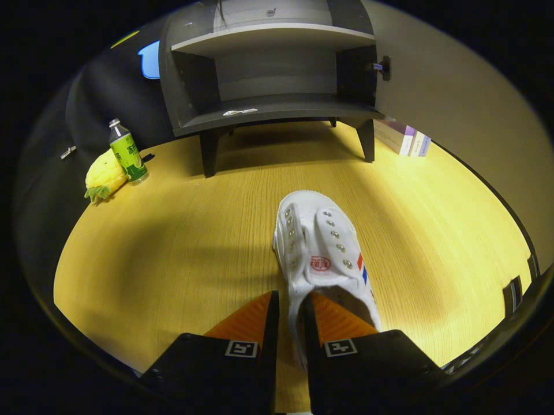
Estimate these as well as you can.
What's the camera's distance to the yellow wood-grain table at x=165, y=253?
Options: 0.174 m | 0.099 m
0.174 m

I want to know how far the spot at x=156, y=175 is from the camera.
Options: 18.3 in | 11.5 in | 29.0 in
11.5 in

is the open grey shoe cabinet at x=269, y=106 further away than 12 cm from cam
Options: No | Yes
Yes

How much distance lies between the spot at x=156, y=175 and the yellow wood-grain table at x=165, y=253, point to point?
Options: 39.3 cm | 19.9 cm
19.9 cm

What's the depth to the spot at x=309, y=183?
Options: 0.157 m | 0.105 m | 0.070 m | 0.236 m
0.236 m

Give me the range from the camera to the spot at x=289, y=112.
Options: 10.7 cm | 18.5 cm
18.5 cm

